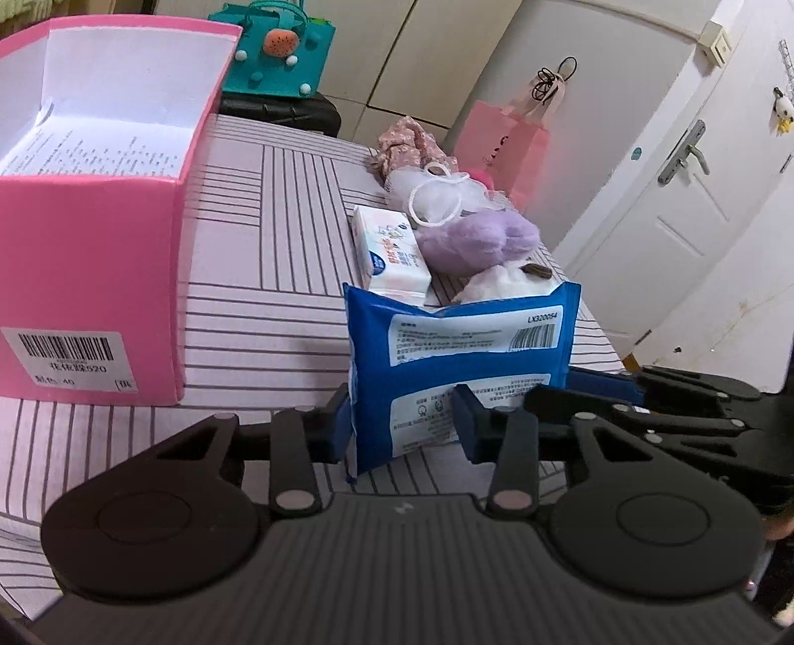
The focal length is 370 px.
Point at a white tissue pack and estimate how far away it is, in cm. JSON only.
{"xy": [392, 265], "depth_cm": 23.4}
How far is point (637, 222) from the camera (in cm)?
85.9
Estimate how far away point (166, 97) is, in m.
0.246
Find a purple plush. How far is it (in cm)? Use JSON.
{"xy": [481, 240], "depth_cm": 20.6}
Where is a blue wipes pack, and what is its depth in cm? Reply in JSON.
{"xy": [409, 354], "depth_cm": 14.1}
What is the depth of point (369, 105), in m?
1.057
